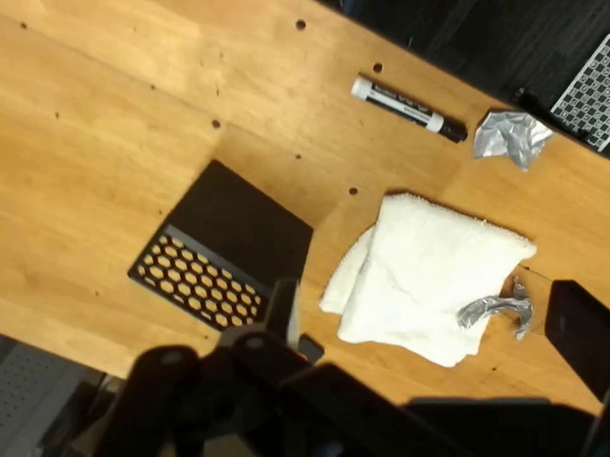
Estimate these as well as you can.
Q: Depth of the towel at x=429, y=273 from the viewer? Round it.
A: Somewhere near 52 cm.
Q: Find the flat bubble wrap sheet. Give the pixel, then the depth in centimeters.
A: I don't see a flat bubble wrap sheet.
